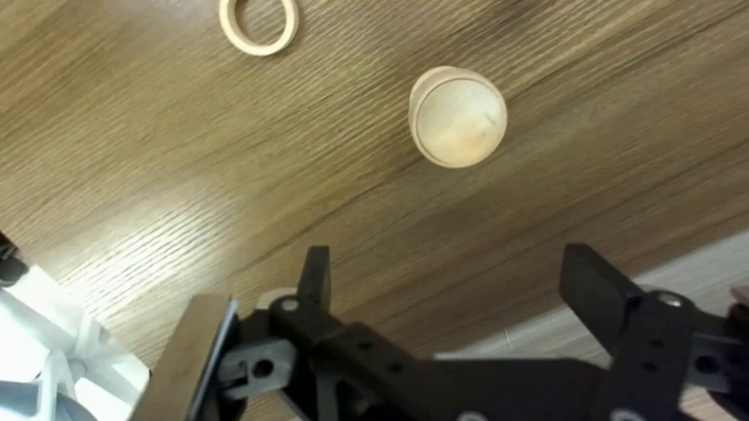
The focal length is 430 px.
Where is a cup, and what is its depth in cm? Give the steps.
Pixel: (456, 101)
Opposite edges: (455, 167), (460, 68)
Apparent size = sqrt((460 - 455)**2 + (167 - 68)**2) = 99 px
True size ~ 4.9 cm
Depth = focal length * true size / apparent size = 430 * 4.9 / 99 = 21.3 cm
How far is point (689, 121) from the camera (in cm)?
26.9
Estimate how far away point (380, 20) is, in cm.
25.0
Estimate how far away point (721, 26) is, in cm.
24.5
